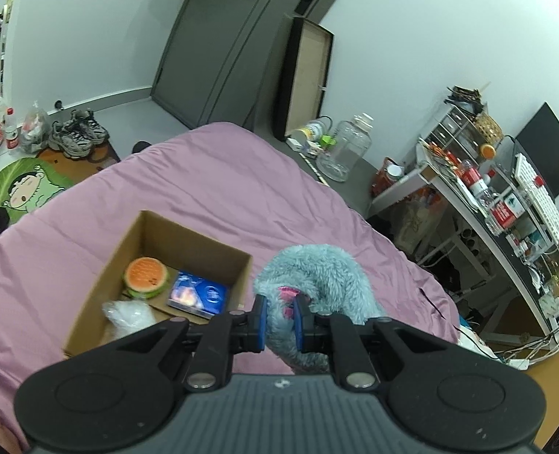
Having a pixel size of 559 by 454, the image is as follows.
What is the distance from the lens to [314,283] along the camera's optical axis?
149 mm

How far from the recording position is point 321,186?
0.68 m

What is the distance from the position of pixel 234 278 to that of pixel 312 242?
218 mm

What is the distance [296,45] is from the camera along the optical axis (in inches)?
25.79

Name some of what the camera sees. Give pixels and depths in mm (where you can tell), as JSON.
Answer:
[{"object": "round orange-and-green plush", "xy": [145, 276], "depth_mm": 298}, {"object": "cluttered desk", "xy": [478, 212], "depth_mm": 599}, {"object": "crumpled clear bag", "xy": [127, 314]}, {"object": "fluffy blue-grey plush toy", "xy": [321, 277], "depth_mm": 150}, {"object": "clear jar", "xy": [344, 148]}, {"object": "pink bedspread", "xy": [218, 183], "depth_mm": 515}]

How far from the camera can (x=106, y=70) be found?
99.6 cm

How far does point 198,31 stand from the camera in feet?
3.61

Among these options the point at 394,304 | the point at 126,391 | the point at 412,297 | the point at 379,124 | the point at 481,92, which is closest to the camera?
the point at 126,391

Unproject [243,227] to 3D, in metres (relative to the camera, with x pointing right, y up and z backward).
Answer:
(-0.063, -0.001, -0.477)

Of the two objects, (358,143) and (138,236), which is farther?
(358,143)

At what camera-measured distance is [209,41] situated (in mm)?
1109

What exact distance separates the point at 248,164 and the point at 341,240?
0.864 ft

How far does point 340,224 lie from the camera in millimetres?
612

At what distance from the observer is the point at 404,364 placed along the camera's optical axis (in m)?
0.06

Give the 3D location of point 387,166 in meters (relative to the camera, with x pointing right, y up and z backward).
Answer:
(0.366, 0.208, -0.858)

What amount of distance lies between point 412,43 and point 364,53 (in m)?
0.20

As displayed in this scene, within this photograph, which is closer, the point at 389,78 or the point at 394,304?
the point at 394,304

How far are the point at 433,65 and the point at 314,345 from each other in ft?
3.58
